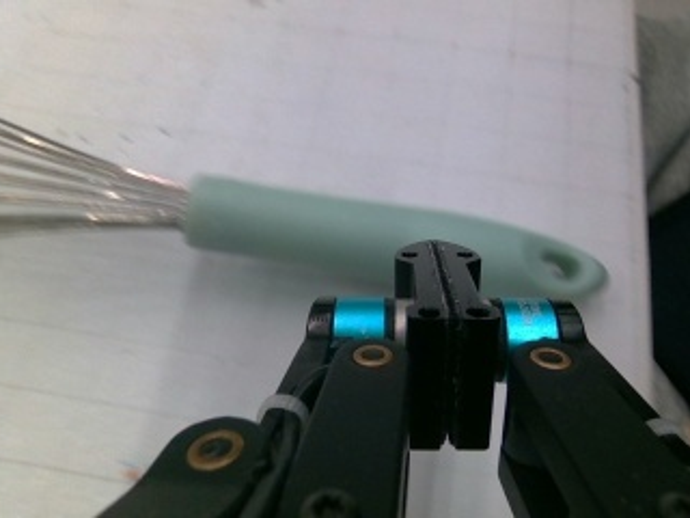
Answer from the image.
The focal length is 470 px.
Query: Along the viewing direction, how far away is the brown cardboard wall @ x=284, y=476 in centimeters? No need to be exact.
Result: Not in this picture.
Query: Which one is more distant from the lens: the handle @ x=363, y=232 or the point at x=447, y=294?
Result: handle @ x=363, y=232
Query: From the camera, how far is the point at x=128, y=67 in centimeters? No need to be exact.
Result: 20
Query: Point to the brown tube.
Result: No brown tube in view.
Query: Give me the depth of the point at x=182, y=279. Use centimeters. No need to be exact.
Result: 16
